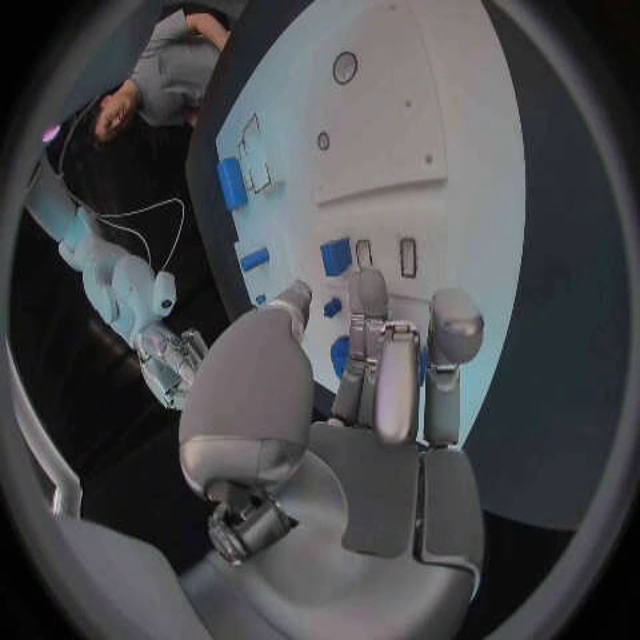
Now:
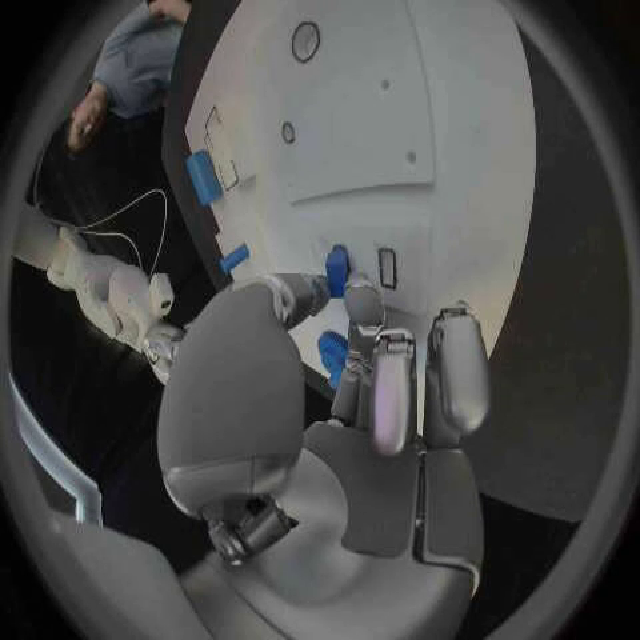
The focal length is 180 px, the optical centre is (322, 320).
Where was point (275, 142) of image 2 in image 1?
[309, 149]
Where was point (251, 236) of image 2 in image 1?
[273, 238]
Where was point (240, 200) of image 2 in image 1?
[267, 204]
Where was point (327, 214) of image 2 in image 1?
[352, 213]
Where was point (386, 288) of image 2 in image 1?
[406, 277]
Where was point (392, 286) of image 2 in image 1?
[412, 275]
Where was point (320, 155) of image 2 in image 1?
[351, 159]
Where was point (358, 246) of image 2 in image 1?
[375, 241]
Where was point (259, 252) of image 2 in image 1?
[279, 255]
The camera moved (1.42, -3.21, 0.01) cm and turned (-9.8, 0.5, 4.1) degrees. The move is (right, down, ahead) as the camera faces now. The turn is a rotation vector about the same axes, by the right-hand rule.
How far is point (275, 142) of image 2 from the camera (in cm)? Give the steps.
Match in image 1: (309, 149)
Lens distortion: too large to triangulate
Estimated depth ≈ 10.8 cm
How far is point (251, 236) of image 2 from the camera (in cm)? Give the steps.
Match in image 1: (273, 238)
Lens distortion: too large to triangulate
Estimated depth ≈ 20.7 cm
